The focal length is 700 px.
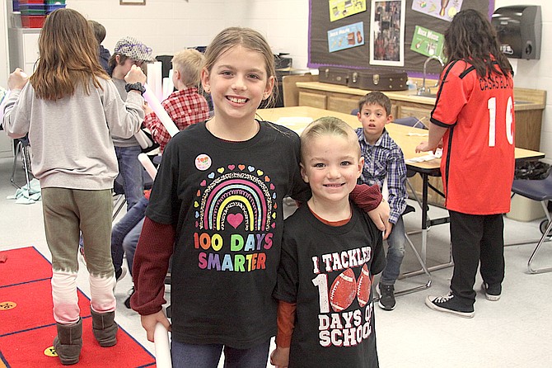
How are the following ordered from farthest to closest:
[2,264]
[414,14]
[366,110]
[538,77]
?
1. [414,14]
2. [538,77]
3. [2,264]
4. [366,110]

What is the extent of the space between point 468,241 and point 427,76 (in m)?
3.09

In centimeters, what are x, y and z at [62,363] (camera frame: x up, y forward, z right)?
(-74, 292, -89)

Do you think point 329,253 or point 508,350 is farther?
point 508,350

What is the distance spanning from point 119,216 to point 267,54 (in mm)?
3829

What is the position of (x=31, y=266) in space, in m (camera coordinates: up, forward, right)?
(-0.48, 4.11, -1.43)

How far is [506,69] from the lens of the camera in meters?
3.40

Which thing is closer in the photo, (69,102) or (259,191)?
(259,191)

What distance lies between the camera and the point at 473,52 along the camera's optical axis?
3340mm

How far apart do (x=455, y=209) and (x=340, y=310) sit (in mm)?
1903

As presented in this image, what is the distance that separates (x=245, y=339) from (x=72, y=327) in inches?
57.6

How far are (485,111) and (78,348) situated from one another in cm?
213

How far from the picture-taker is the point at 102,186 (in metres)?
2.81

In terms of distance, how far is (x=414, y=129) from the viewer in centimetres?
459

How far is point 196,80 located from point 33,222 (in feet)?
7.36

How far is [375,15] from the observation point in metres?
6.76

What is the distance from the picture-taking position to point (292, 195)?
71.4 inches

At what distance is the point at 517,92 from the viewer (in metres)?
5.36

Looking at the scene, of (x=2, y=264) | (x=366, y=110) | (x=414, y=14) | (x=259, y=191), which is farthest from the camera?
(x=414, y=14)

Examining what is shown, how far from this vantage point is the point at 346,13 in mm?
7066

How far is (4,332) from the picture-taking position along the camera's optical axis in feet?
10.5

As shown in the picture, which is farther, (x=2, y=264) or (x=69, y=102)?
(x=2, y=264)

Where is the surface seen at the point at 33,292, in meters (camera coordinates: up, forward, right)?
(-0.57, 3.70, -1.28)
